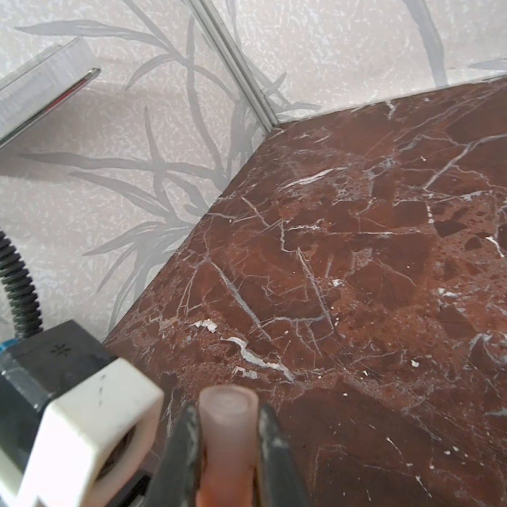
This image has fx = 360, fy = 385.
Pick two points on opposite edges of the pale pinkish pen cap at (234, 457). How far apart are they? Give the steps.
True size: about 1.1 cm
Opposite edges: (202, 457), (258, 458)
Apparent size = sqrt((258 - 202)^2 + (458 - 457)^2) = 56 px
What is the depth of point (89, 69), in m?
0.566
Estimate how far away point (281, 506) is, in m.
0.060
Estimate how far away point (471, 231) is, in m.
0.359
